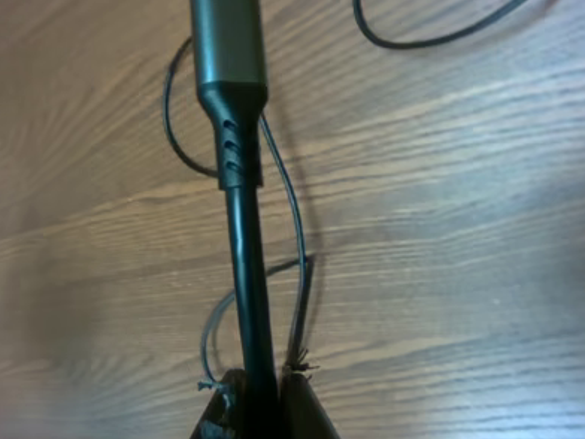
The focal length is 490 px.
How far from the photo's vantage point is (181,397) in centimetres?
49.2

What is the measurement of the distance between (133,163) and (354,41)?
250 millimetres

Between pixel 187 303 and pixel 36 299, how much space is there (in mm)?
254

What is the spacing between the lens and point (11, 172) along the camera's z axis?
0.583 m

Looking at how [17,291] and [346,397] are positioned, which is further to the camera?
[17,291]

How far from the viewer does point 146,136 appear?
0.460 m

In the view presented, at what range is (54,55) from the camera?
0.510m

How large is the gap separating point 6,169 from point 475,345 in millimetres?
562

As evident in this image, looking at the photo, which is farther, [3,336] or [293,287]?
[3,336]

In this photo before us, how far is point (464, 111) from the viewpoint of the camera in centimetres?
31.7

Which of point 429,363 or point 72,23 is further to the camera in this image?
point 72,23

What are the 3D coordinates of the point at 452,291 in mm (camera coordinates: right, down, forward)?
(111, 50, 339)

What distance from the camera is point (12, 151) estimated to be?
0.574m

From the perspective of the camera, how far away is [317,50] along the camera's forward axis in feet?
1.186

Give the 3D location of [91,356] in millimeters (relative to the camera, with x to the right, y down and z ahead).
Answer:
(-235, 160, 557)

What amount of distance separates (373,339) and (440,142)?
15.6cm

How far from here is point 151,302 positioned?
0.492m
